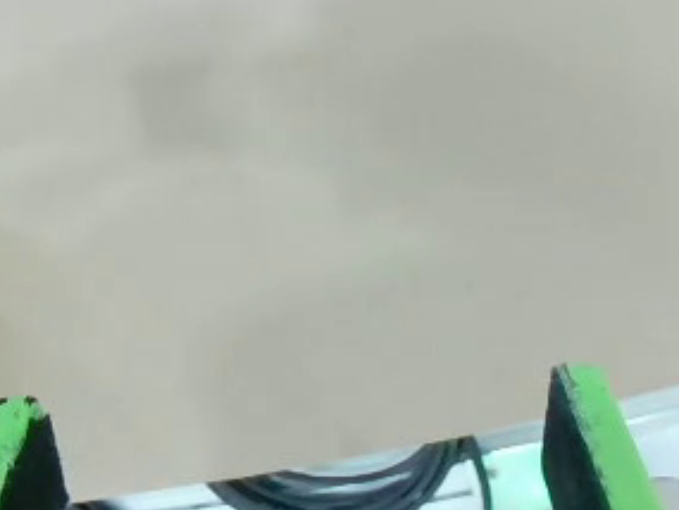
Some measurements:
Say whether the point at (36, 484) sits closer to the lens than the point at (227, 22) does. Yes or no? Yes.
How far apart are the point at (36, 484) and the point at (289, 256) in real space, point to point in millimetres? Reply in plain English. It comes to 168 millimeters.
what is distance of the point at (289, 256) to the camera
Measure in millimetres. Reply in plain English. That's 281 millimeters.
Estimate how far from the lens the point at (406, 120) is. Measure in millimetres. Reply in plain English. I'd estimate 254 millimeters.
